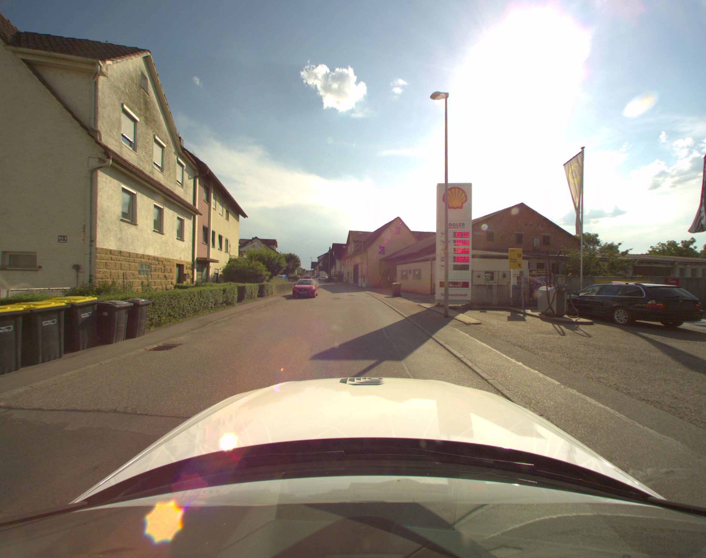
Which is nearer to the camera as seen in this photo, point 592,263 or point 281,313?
point 281,313

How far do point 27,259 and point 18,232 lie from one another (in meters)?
0.77

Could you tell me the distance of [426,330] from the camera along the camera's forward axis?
7292mm

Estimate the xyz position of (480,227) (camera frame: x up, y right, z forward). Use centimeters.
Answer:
(556, 1383, 2989)

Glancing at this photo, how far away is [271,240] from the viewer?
261ft

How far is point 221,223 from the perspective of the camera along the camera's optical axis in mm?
21019

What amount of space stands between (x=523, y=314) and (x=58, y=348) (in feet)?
45.5

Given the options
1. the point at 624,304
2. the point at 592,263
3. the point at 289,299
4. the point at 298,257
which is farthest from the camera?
the point at 298,257

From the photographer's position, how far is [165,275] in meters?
12.0

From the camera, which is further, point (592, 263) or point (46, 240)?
point (592, 263)

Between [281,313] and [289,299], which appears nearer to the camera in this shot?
[281,313]

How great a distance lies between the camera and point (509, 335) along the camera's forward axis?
641cm

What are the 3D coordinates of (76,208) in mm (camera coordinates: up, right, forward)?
(2019, -8385, 7868)

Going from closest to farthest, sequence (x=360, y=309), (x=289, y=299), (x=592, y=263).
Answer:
(x=360, y=309), (x=289, y=299), (x=592, y=263)

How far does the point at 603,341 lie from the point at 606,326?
2818 mm

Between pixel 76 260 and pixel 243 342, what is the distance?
20.3 ft

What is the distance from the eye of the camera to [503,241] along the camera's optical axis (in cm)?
3055

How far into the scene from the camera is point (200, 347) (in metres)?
5.90

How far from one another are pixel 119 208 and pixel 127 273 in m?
2.19

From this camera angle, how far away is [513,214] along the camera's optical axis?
3089 centimetres

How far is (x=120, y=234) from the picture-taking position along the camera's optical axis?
8992 millimetres

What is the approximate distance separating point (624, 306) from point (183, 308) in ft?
48.7

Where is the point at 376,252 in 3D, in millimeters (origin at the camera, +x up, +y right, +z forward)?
(3738, 2895, 40709)
